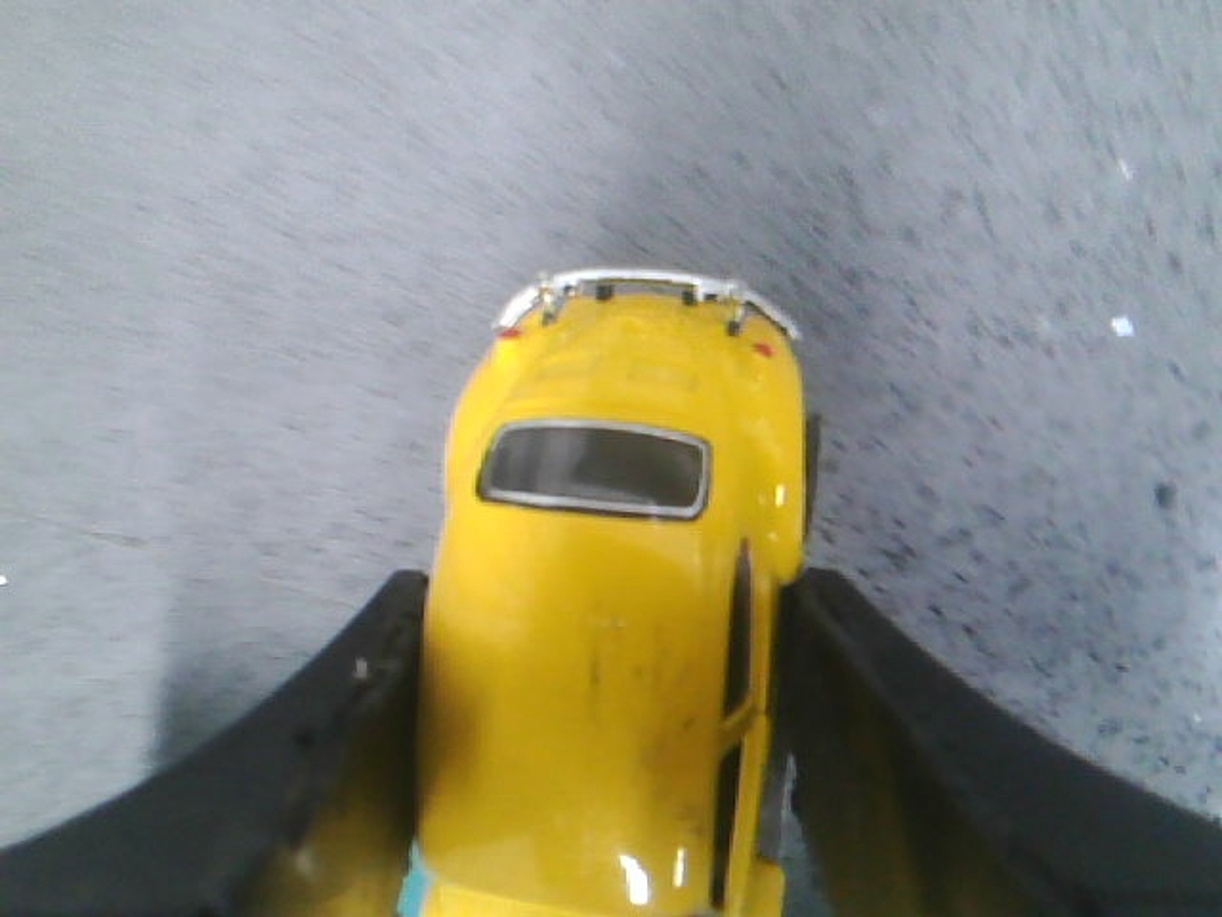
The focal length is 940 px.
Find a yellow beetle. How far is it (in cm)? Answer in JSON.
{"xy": [625, 530], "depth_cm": 9.5}
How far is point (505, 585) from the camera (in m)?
0.095
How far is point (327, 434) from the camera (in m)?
0.257
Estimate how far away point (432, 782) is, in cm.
9.4
